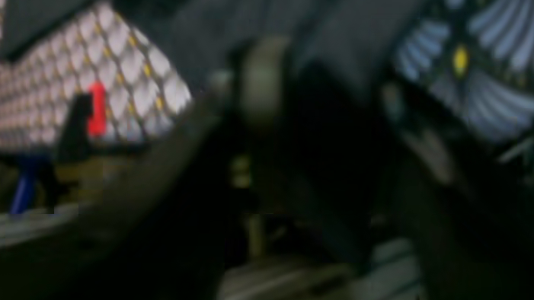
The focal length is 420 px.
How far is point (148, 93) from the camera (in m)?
0.22
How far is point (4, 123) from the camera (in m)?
0.44
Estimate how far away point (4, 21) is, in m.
0.44
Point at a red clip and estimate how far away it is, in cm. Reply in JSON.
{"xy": [97, 122], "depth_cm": 25.8}
